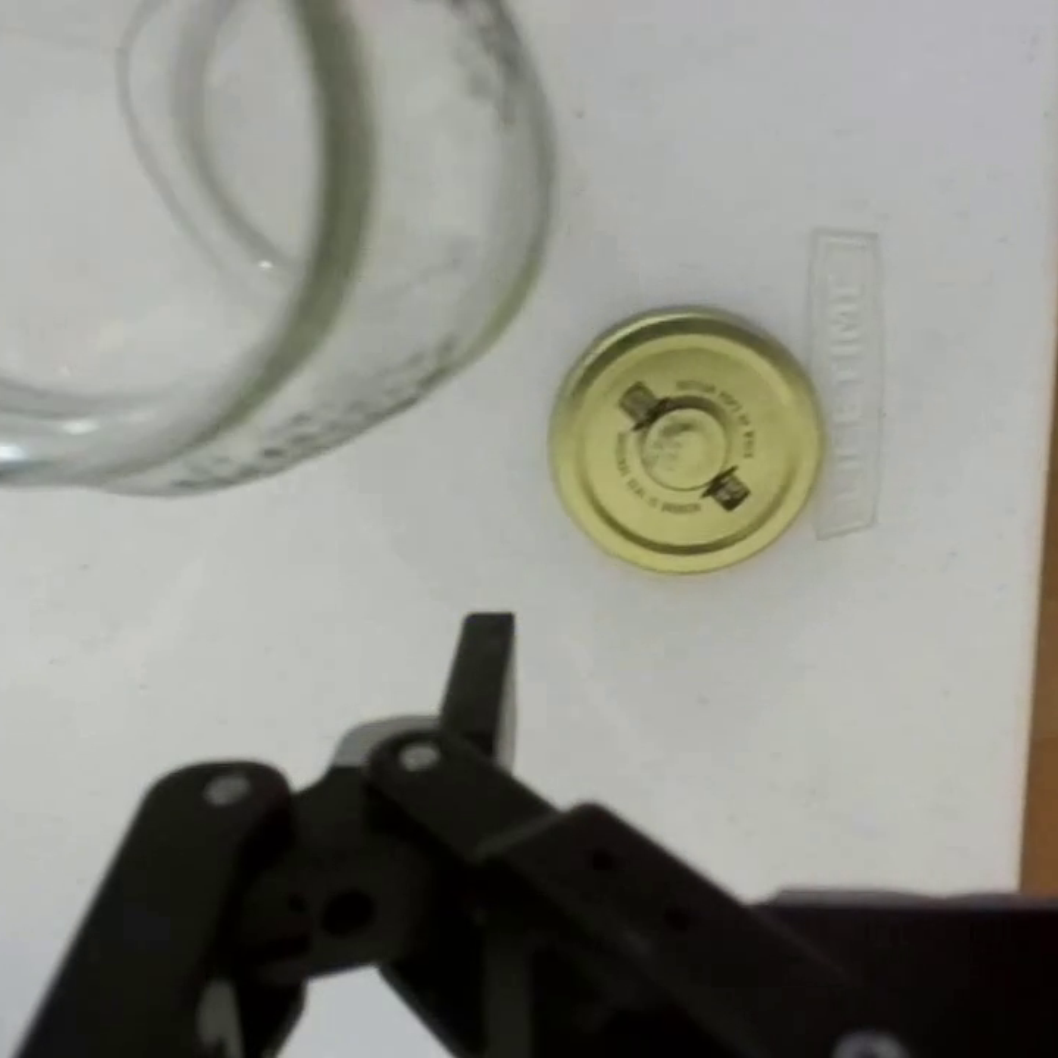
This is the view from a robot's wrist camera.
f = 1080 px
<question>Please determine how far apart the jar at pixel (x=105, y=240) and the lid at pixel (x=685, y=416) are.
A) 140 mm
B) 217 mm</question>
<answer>A) 140 mm</answer>
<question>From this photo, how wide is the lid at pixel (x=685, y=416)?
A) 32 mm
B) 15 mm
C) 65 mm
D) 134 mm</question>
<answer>C) 65 mm</answer>
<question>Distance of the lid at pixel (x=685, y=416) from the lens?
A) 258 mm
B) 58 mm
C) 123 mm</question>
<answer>A) 258 mm</answer>
